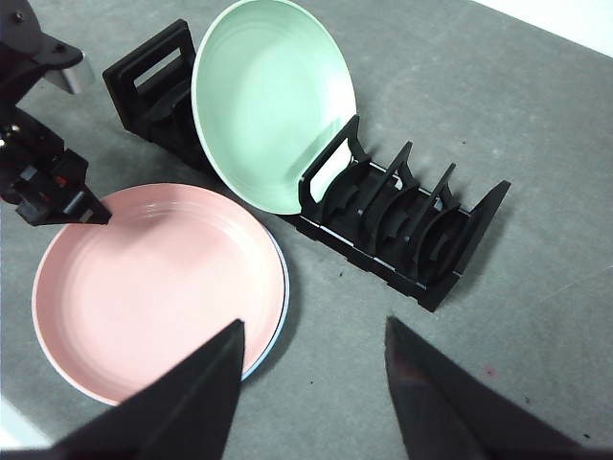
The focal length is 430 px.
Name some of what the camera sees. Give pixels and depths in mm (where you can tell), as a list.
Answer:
- green plate [263,105]: 433 mm
- rack [402,230]
- pink plate [153,287]: 402 mm

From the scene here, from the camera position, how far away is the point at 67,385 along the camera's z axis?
14.20 inches

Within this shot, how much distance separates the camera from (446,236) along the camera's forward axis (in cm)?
44.2

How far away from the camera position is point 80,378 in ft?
1.118

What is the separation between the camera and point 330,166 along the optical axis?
47.3 centimetres

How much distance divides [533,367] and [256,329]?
25.3cm

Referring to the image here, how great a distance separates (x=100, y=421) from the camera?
2.90 inches

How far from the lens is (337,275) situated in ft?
1.409

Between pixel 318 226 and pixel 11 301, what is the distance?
0.290 m

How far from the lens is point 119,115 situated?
1.612ft

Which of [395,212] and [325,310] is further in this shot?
[395,212]

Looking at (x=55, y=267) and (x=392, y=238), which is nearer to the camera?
(x=55, y=267)

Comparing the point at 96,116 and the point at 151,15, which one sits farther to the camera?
the point at 151,15

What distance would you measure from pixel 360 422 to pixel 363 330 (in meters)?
0.079

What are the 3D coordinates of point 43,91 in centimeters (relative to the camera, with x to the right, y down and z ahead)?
(-33.1, -16.8, 53.0)

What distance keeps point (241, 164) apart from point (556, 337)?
340mm

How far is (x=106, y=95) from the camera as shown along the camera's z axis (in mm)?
535

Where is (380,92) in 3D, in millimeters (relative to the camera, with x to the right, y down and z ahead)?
(88, -180, 571)
